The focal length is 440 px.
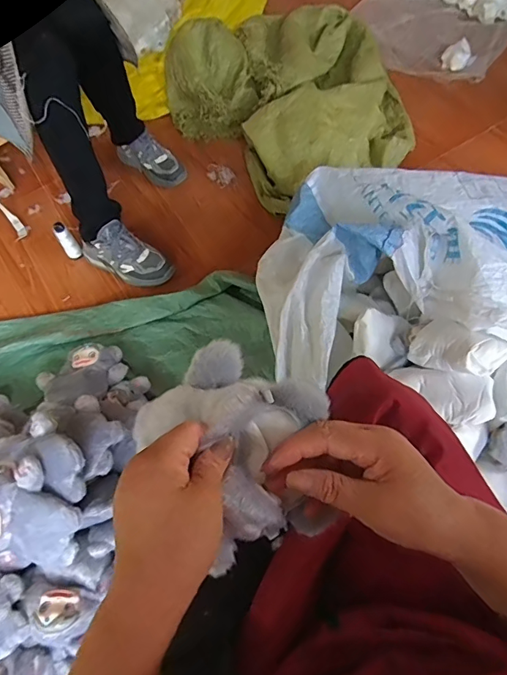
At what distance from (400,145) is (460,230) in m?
0.584

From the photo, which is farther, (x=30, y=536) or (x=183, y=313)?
(x=183, y=313)

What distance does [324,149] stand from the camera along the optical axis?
1.103 m

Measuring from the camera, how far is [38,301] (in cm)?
110.3

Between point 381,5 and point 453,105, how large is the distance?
0.490 metres

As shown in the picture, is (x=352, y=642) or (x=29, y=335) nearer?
(x=352, y=642)

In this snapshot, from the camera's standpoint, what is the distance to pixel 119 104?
1.087 meters

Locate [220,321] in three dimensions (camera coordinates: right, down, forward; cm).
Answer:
(-7.6, -3.6, 101.2)

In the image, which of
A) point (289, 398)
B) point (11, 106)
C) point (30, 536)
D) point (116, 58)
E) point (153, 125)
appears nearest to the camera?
point (289, 398)

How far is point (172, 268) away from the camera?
1.107 m

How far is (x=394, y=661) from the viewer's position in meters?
0.307

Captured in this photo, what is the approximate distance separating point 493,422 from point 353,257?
0.358m

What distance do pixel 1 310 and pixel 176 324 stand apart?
45.1 centimetres

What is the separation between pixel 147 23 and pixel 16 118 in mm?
752

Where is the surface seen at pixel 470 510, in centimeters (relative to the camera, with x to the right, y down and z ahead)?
(14.8, 11.8, 29.3)

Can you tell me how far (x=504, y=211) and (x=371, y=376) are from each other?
0.588 meters

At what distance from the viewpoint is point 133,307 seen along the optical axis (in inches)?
40.78

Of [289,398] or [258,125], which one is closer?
[289,398]

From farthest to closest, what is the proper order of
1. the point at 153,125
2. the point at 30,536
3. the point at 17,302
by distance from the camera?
the point at 153,125 > the point at 17,302 > the point at 30,536

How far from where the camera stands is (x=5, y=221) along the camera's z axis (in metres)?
1.211

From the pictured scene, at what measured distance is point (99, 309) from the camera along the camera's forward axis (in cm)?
103.3

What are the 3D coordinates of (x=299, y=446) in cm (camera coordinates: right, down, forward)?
(3.2, 7.6, 30.3)

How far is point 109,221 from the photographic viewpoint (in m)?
1.030
